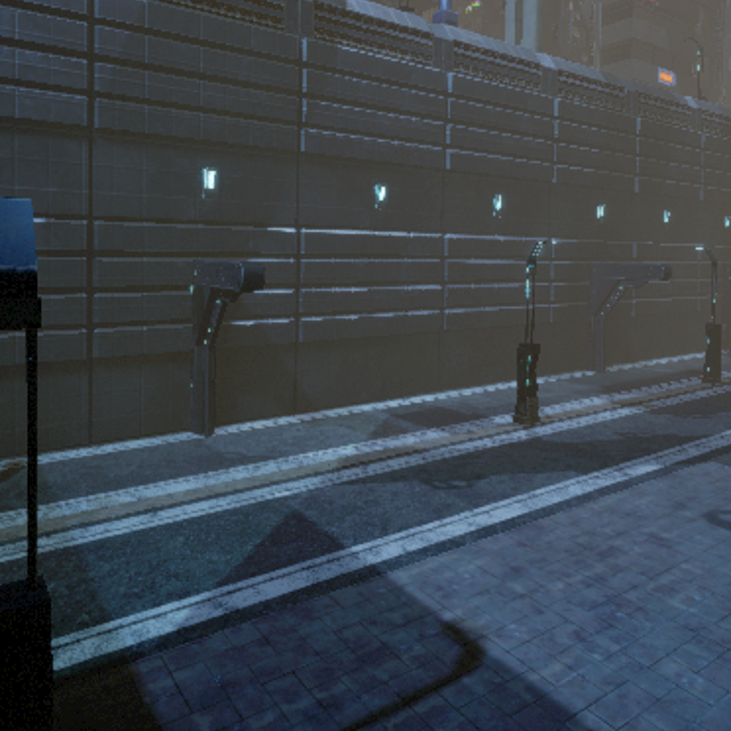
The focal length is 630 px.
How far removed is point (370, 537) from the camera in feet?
40.0

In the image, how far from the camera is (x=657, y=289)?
3076 cm

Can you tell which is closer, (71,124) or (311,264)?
(71,124)

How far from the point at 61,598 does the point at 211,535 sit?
8.79 ft

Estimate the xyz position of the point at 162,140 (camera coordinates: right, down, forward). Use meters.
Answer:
(-5.62, -6.30, 16.96)

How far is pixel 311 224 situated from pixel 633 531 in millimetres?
12857

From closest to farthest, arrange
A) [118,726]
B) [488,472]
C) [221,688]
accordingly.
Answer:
1. [118,726]
2. [221,688]
3. [488,472]

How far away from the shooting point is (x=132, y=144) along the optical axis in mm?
16589

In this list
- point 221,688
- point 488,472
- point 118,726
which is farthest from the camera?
point 488,472

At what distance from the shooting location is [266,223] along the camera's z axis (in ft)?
63.0

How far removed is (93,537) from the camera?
40.2 feet

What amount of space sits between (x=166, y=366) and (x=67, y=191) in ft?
17.6

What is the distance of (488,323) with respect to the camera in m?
24.6

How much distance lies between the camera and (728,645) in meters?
8.98

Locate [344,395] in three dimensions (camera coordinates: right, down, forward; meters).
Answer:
(-0.65, 0.88, 21.70)

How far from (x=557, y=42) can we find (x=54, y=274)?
38.0m

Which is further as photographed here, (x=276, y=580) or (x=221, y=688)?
(x=276, y=580)

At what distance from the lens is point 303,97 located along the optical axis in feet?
62.3

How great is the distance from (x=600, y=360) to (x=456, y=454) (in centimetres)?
1403

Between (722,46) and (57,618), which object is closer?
(57,618)

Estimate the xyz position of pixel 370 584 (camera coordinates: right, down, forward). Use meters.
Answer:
(0.11, 3.36, 10.58)

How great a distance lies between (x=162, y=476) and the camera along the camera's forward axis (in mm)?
15266

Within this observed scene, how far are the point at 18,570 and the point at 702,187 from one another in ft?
112
